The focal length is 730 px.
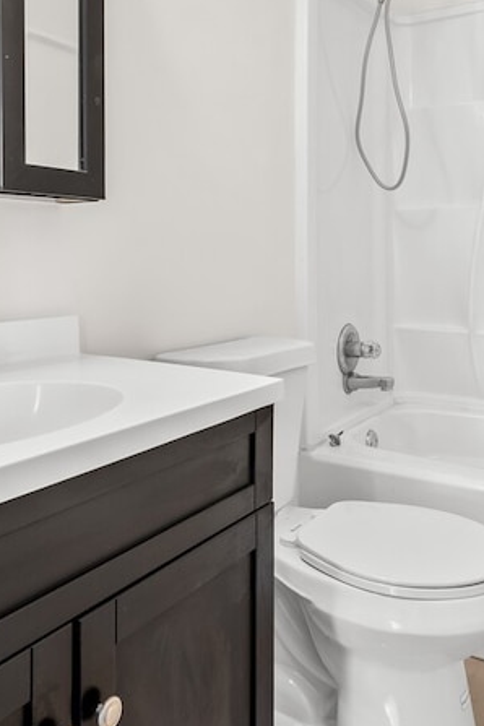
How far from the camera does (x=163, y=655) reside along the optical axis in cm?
93

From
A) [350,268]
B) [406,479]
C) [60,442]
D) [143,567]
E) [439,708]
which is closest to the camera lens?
[60,442]

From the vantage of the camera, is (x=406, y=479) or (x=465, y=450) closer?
(x=406, y=479)

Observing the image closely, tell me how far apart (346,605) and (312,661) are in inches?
11.8

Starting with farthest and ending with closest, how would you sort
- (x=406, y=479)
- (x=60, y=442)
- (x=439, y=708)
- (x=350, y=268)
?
(x=350, y=268) > (x=406, y=479) > (x=439, y=708) > (x=60, y=442)

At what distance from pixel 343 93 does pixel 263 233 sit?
0.71 metres

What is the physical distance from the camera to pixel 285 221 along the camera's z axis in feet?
6.69

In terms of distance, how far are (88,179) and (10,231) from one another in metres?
0.16

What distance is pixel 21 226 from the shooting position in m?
1.26

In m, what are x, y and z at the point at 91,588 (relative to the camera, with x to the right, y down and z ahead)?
(-0.15, 0.23, 0.81)

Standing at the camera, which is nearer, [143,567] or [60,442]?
[60,442]

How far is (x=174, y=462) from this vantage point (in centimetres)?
91

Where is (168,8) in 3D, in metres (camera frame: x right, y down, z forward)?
(-0.16, -0.79, 1.52)

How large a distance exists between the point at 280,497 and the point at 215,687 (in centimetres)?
71

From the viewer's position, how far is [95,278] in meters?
1.42

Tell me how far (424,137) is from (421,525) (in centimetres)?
159

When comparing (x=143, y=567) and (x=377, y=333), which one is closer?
(x=143, y=567)

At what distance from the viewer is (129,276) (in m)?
1.50

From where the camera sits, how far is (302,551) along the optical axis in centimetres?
157

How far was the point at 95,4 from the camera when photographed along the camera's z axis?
47.4 inches

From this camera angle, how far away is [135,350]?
5.04 ft

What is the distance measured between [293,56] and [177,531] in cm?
152

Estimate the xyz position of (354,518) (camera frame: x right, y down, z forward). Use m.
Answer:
(0.25, 0.33, 1.68)
